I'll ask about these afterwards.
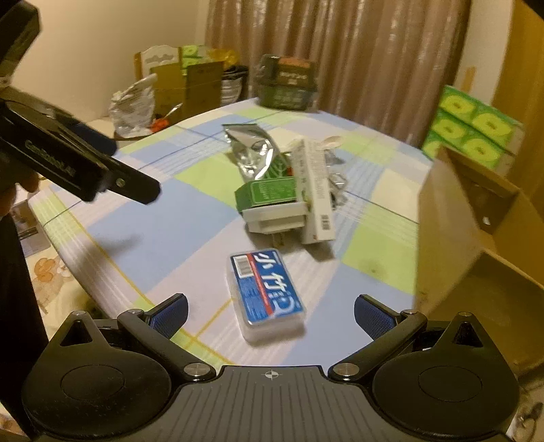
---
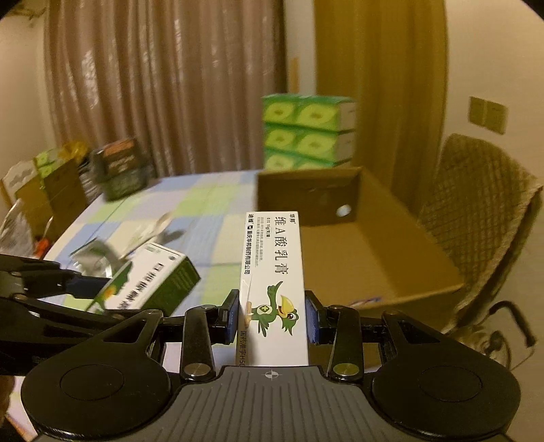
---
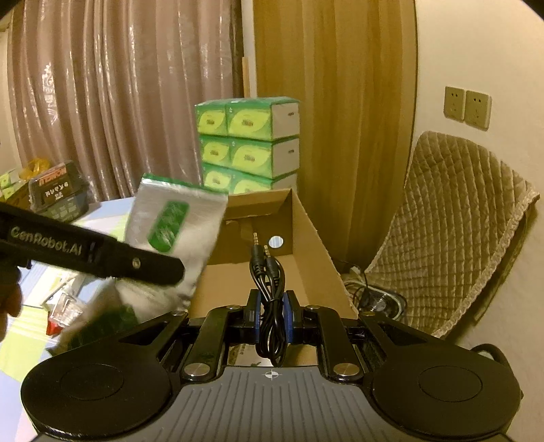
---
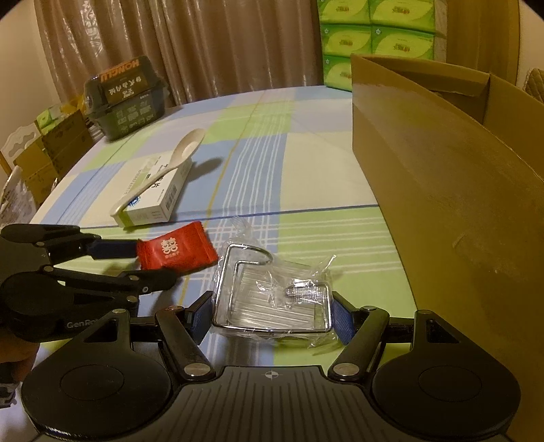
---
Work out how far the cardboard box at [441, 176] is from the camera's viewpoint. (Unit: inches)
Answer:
4.1
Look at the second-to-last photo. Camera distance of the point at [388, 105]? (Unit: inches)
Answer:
25.2
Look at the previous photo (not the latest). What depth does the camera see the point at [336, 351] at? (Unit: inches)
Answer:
2.5
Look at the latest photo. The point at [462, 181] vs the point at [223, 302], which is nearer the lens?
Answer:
point at [462, 181]
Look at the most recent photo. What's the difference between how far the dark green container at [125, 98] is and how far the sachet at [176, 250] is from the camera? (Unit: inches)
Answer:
9.2
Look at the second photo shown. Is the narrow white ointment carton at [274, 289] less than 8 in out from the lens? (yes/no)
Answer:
Yes.
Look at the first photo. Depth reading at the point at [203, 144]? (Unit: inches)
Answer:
19.4
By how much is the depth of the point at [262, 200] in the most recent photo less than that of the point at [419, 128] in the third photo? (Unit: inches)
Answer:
15.5
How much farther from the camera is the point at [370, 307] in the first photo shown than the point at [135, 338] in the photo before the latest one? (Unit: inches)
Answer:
1.8
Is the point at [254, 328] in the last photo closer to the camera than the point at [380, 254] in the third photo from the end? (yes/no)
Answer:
Yes.
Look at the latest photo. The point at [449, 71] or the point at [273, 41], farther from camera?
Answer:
point at [273, 41]
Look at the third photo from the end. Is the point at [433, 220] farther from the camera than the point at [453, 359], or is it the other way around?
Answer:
point at [433, 220]
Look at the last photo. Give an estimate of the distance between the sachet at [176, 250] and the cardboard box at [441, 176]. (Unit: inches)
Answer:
7.7
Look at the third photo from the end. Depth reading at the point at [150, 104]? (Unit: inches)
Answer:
51.7
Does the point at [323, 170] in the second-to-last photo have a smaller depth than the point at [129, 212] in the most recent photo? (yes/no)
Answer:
No.
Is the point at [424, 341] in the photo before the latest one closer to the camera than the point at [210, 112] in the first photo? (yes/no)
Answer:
Yes.
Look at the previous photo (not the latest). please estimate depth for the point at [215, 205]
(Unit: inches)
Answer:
8.5
